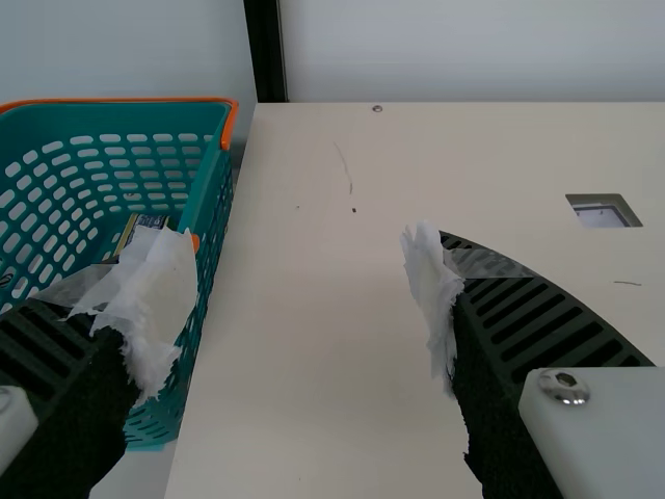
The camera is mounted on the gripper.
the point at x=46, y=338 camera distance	83 millimeters
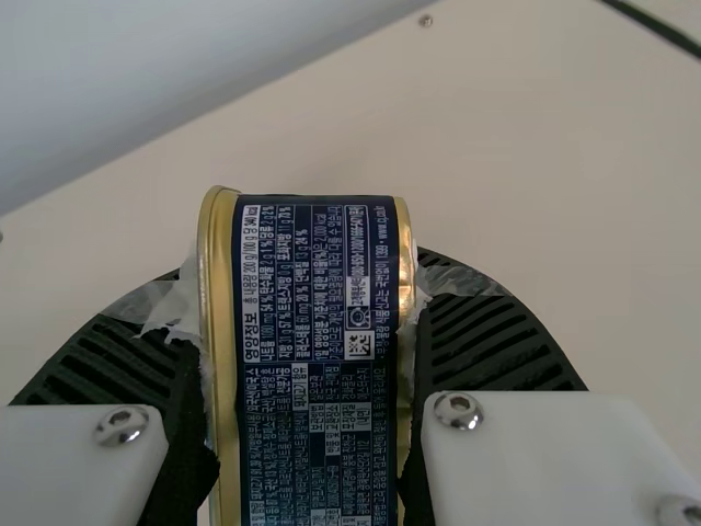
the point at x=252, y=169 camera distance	372 millimeters
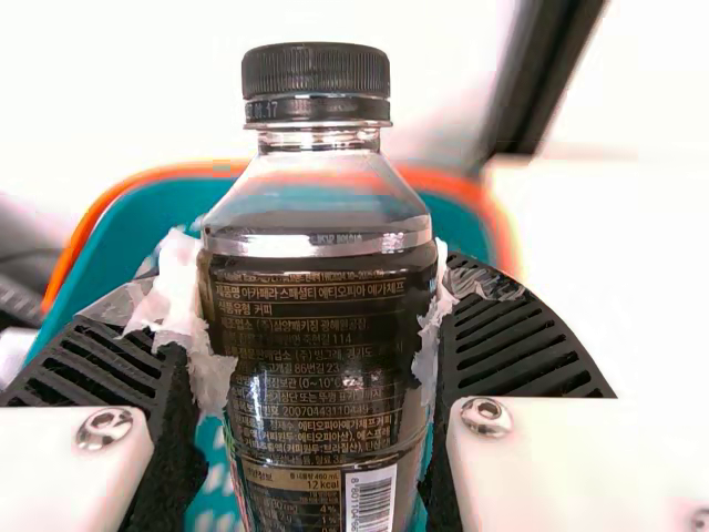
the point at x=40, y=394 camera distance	80 millimeters
